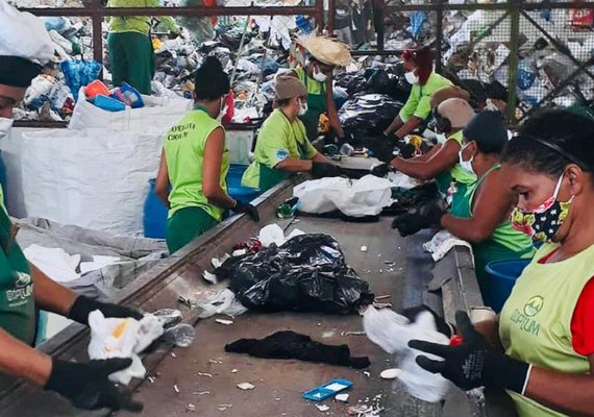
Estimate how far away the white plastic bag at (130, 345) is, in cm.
230.7
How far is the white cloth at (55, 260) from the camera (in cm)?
494.5
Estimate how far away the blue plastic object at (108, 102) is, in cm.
689.1
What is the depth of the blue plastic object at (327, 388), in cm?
275.0
